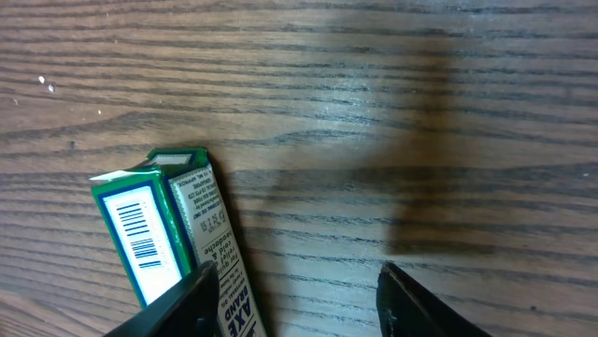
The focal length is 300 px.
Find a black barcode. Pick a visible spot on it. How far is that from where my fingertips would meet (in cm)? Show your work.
Where the fingertips would meet: at (295, 278), depth: about 9.5 cm
Black barcode: at (132, 216), depth: about 9.7 cm
Ahead = object depth - fingertip depth = 9.7 - 9.5 = 0.2 cm
Right of the fingertips: about -5.3 cm
Down from the fingertips: about -1.9 cm
Straight-line distance = sqrt(ahead^2 + right^2 + down^2) = sqrt(0.2^2 + (-5.3)^2 + (-1.9)^2) = 5.6 cm
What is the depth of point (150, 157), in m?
0.12
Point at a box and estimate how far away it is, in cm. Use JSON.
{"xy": [159, 197], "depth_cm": 9.3}
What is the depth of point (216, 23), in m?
0.10
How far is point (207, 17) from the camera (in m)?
0.10
